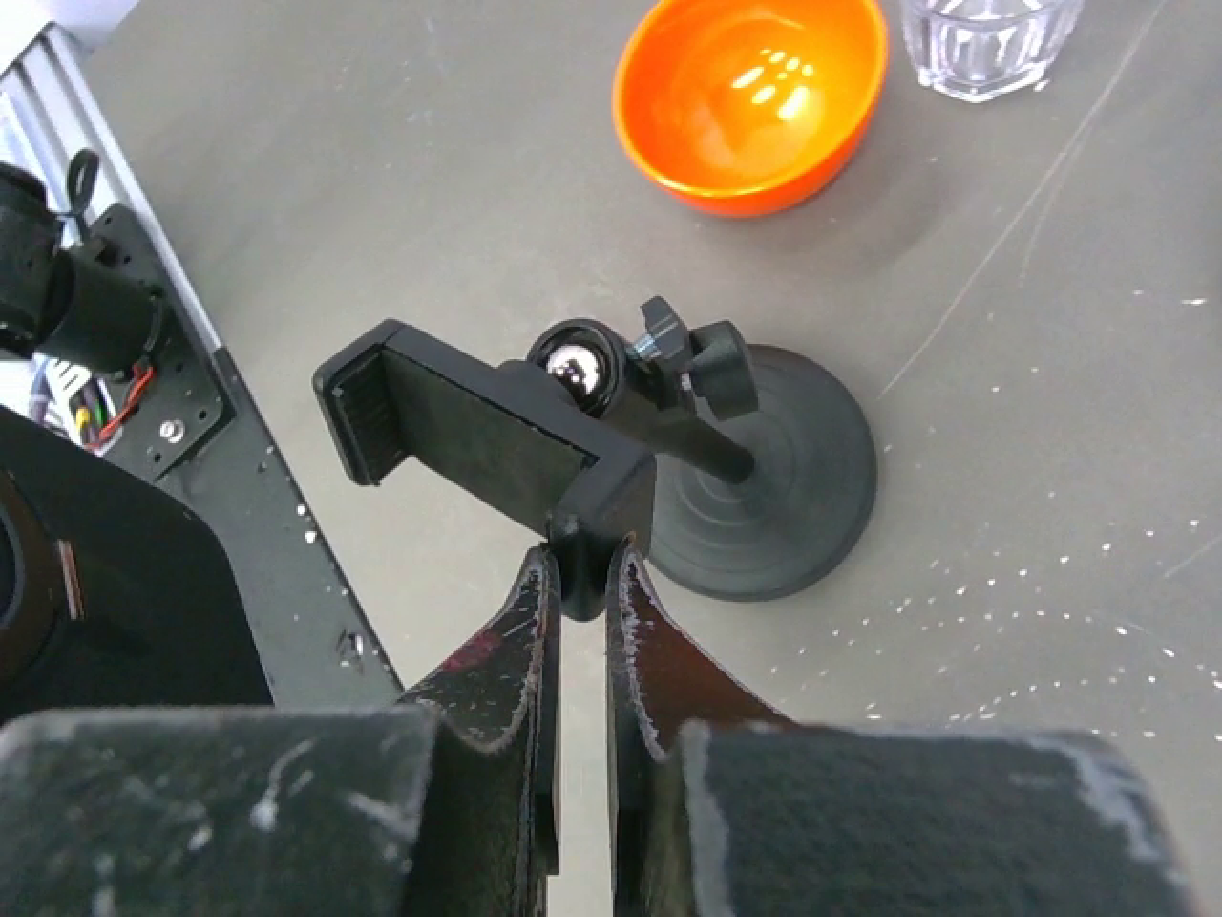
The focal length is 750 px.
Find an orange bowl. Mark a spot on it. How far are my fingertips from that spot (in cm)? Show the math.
Where the fingertips would meet: at (592, 566), depth ≈ 14.9 cm
Orange bowl: at (745, 100), depth ≈ 34.0 cm
Forward = object depth - fingertip depth = 34.0 - 14.9 = 19.1 cm
Right of the fingertips ≈ 6.5 cm
Down from the fingertips ≈ -18.6 cm
Straight-line distance = sqrt(forward^2 + right^2 + down^2) = sqrt(19.1^2 + 6.5^2 + (-18.6)^2) = 27.4 cm
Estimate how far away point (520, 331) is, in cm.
38.7
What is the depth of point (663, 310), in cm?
17.9
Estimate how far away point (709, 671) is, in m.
0.089
